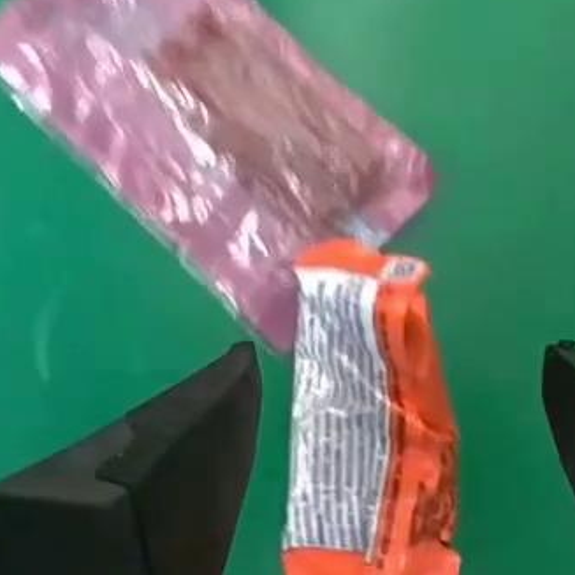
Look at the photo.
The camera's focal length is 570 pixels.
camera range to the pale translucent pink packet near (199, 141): 14.5 cm.
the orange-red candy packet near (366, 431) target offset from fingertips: Left by 0.7 cm / down by 1.9 cm / forward by 0.7 cm.
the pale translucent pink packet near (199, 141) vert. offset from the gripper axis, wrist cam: Up by 3.6 cm.
